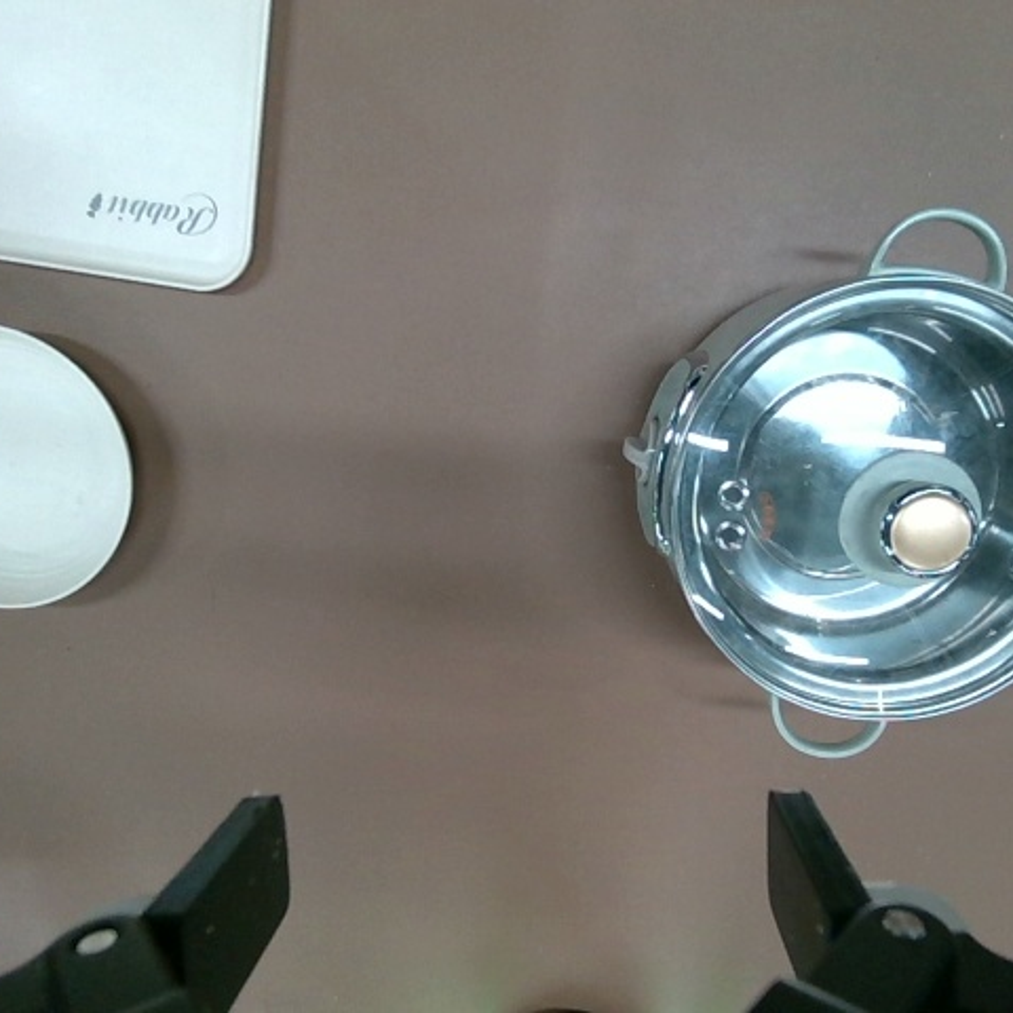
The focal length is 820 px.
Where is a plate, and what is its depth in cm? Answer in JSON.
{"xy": [15, 454], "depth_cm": 57.6}
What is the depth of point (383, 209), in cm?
53.7
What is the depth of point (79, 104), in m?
0.528
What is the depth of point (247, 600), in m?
0.593
